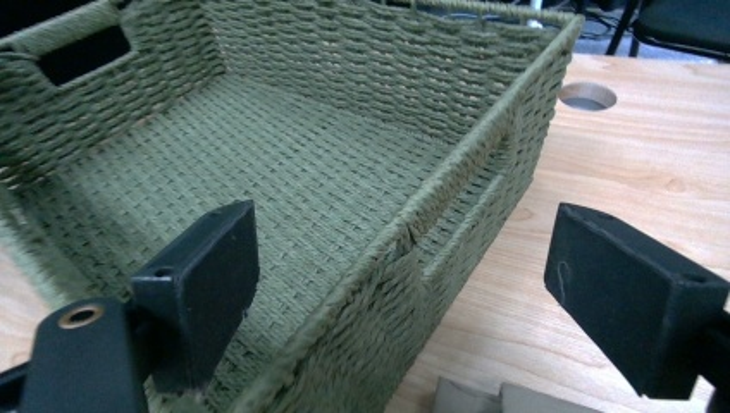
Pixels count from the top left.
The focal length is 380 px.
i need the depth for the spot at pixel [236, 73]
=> 0.445 metres
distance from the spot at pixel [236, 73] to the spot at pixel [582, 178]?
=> 0.383 metres
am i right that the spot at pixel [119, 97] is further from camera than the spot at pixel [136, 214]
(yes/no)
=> yes
